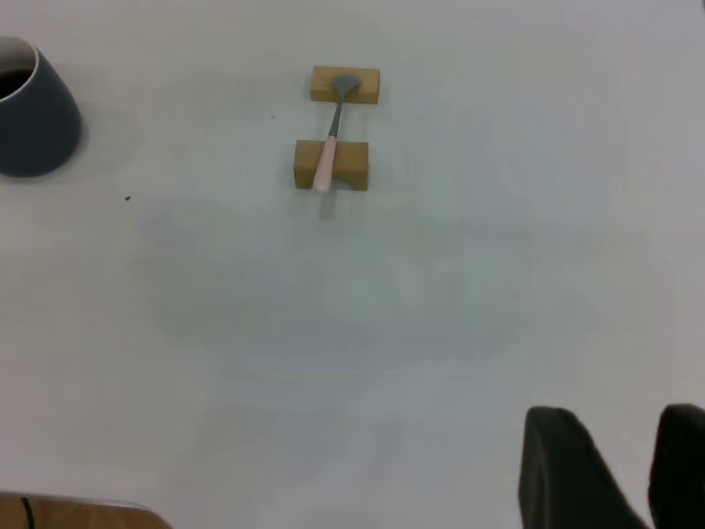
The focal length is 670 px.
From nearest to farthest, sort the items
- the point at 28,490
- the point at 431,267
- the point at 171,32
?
the point at 28,490 → the point at 431,267 → the point at 171,32

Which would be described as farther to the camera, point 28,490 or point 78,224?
point 78,224

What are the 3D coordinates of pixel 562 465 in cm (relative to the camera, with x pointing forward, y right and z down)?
(9.9, 3.2, 2.9)

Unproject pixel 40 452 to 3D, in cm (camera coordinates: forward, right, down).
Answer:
(46.0, -20.8, 12.4)

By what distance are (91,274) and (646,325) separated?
42.7cm

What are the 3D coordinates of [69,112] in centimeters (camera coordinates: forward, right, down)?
(54.9, -22.4, -12.8)

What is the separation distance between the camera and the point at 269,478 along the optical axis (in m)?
0.455

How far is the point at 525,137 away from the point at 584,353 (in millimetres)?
203

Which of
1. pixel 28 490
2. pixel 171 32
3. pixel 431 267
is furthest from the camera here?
pixel 171 32

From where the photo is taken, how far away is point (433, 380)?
49.0cm

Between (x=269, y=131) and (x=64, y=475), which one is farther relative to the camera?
(x=269, y=131)

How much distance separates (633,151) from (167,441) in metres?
0.452

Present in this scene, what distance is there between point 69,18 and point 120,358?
35.6 cm

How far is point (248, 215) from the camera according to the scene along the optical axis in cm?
55.1

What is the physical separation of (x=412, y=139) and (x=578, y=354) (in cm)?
22.9

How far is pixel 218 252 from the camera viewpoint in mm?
535

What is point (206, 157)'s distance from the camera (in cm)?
57.6

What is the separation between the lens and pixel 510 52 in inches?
25.20

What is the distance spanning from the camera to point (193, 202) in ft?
1.822

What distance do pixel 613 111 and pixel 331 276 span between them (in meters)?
0.304

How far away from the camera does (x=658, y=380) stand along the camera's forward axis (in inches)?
19.45

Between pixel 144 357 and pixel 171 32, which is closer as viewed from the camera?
pixel 144 357

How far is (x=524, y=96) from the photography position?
0.615m
